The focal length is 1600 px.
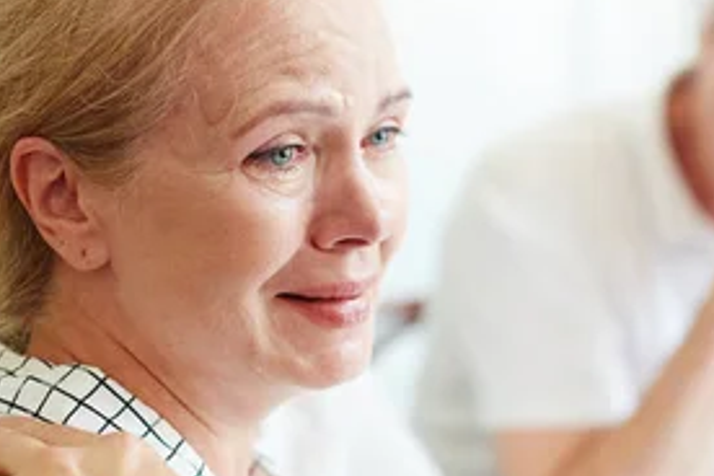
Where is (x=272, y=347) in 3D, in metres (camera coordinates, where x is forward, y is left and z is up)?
(1.00, 0.05, -0.07)

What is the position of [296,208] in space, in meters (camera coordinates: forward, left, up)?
(0.99, 0.04, 0.02)

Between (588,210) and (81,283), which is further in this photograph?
(588,210)

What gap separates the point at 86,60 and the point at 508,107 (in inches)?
74.9

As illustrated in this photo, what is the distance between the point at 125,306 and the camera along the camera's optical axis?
999 millimetres

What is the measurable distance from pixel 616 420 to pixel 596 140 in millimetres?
361

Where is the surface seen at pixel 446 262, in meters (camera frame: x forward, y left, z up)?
(1.87, -0.10, -0.03)

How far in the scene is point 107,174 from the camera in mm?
969

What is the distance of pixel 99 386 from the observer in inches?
38.3

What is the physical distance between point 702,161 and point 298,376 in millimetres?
1003

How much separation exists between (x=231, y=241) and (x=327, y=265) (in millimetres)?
69

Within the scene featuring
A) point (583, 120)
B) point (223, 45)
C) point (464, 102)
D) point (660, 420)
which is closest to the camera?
point (223, 45)

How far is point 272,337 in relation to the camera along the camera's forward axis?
3.28ft

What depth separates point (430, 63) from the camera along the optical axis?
276 cm

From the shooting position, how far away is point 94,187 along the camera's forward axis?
3.20 ft

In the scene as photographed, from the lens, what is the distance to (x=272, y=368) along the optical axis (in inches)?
39.5

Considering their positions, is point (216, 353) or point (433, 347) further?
point (433, 347)

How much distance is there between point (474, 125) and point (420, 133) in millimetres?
99

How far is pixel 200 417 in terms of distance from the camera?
40.6 inches

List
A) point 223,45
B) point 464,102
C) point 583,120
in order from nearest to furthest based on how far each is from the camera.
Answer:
point 223,45
point 583,120
point 464,102

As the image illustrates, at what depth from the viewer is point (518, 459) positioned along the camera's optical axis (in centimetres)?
172

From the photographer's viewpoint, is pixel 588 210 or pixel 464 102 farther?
pixel 464 102

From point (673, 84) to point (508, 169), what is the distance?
258 mm
